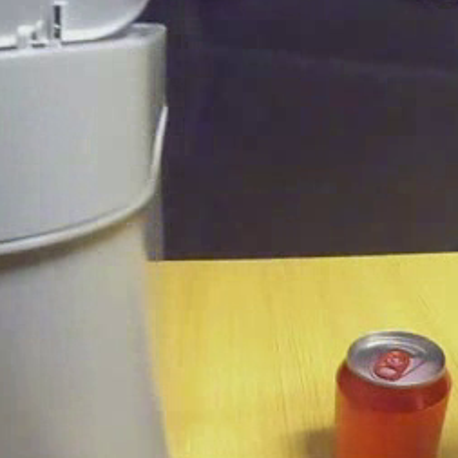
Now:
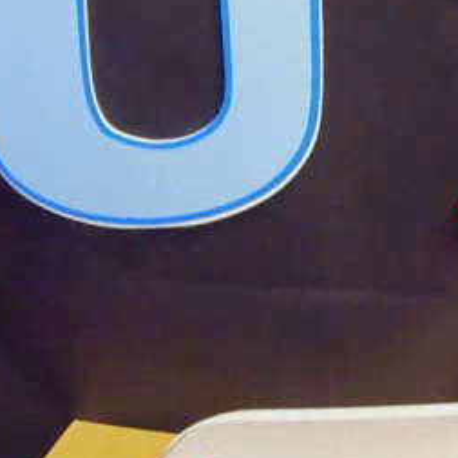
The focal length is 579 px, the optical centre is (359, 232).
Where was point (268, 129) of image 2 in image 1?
out of view
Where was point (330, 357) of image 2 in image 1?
hidden
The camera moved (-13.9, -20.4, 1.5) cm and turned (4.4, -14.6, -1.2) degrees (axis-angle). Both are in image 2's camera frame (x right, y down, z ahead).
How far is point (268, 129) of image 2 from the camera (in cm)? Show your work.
Same point in image 1: out of view, so can't triangulate
Depth by eye ≈ 41.4 cm
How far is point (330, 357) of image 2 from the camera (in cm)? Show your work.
Same point in image 1: hidden, so can't triangulate
Depth by eye ≈ 54.0 cm
